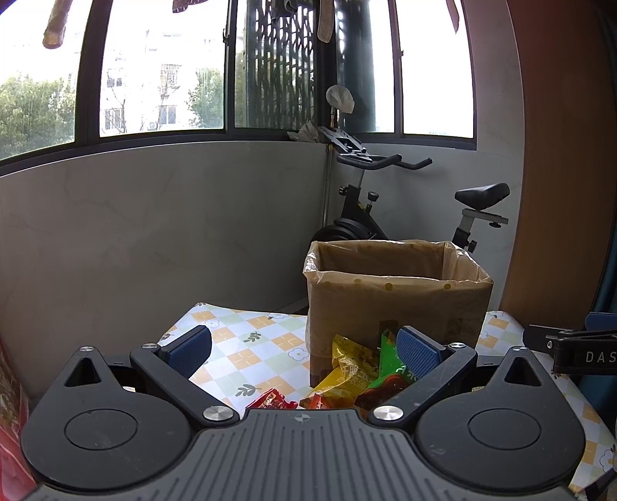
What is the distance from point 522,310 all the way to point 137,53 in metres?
1.830

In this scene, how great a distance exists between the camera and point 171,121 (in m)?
1.182

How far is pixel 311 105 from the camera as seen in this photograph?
1.824 m

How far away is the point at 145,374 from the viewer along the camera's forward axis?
0.075 metres

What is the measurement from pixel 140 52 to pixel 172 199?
779 millimetres

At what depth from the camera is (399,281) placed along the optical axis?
37.0 centimetres

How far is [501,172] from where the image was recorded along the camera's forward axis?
106.4 centimetres

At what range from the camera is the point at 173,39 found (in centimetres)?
101.3

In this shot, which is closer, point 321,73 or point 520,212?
point 520,212

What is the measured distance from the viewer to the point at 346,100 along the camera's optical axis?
1.612 meters

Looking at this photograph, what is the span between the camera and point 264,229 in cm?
152.1

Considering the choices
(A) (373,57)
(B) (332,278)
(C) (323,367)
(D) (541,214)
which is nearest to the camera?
(B) (332,278)

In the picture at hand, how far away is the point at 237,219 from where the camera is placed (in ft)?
4.555

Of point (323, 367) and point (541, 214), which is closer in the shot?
point (323, 367)

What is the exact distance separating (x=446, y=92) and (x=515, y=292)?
121.1cm

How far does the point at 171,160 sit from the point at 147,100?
1.232 feet

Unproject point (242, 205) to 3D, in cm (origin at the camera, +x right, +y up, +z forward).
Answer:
(-30.9, 26.7, 139.1)

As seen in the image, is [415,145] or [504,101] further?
[415,145]

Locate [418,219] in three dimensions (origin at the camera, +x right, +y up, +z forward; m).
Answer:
(0.608, 0.216, 1.450)

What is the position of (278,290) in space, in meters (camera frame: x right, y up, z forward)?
(-0.158, -0.181, 1.687)

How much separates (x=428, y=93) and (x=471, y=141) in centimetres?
38.8

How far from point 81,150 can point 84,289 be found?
0.583 m

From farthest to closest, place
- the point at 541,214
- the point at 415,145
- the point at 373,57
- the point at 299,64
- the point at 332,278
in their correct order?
the point at 299,64 > the point at 373,57 > the point at 415,145 > the point at 541,214 > the point at 332,278
